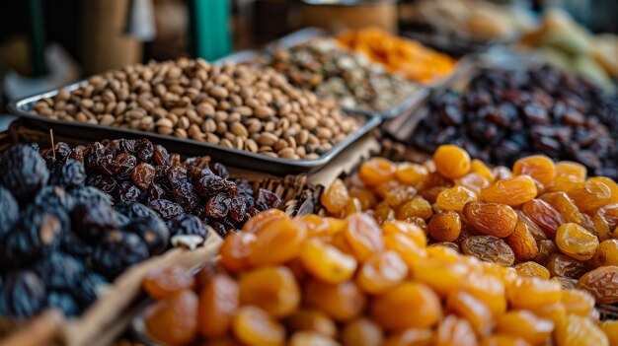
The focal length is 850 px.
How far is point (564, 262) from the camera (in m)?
0.41
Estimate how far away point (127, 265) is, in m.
0.34
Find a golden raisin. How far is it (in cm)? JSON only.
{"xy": [405, 304], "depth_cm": 31.8}
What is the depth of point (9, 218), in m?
0.34
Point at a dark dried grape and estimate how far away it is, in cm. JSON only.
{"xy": [118, 253], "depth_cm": 33.7}
